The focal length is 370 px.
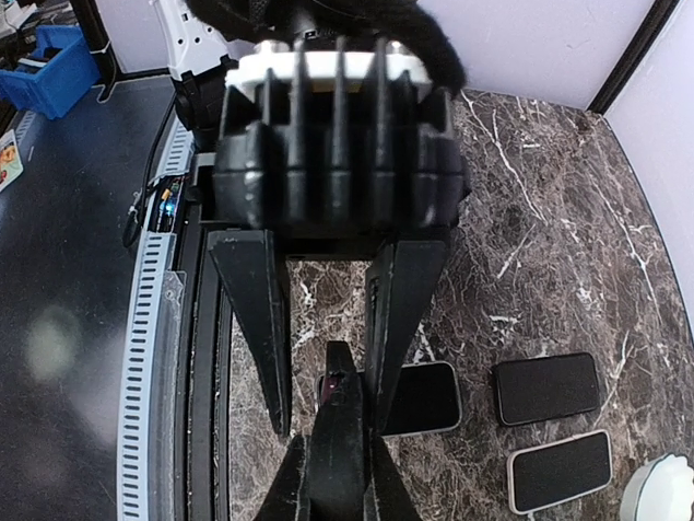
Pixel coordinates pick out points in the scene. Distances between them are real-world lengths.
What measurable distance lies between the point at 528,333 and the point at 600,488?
226 millimetres

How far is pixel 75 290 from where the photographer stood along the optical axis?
0.385 metres

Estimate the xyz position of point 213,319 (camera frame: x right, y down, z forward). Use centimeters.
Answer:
(-14.7, 6.5, 39.3)

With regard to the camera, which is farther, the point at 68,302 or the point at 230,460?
the point at 68,302

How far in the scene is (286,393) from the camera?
0.125 m

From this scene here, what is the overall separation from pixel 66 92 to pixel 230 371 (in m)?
0.570

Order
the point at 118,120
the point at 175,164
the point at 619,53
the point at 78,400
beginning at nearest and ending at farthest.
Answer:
the point at 78,400 → the point at 175,164 → the point at 118,120 → the point at 619,53

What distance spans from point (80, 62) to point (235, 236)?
66.3 centimetres

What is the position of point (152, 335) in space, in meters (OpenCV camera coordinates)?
(-0.217, 0.084, 0.375)

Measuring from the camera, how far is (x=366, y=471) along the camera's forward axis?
2.91 inches

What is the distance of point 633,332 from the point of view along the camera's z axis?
430 millimetres

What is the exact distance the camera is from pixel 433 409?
0.361m

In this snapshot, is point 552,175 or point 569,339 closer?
point 569,339

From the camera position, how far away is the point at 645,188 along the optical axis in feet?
1.865

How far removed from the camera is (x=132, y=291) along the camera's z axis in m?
0.394

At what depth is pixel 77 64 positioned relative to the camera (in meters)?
0.474

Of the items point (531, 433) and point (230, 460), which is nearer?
point (230, 460)

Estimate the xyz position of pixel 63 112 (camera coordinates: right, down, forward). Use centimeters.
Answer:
(-51.1, -26.9, 50.7)

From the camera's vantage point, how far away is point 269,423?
0.352 meters

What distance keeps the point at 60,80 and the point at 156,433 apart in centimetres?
58.8

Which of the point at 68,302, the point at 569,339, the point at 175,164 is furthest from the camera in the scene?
the point at 175,164

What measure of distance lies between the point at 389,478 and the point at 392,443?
0.321 meters

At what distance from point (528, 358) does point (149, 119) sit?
0.643m
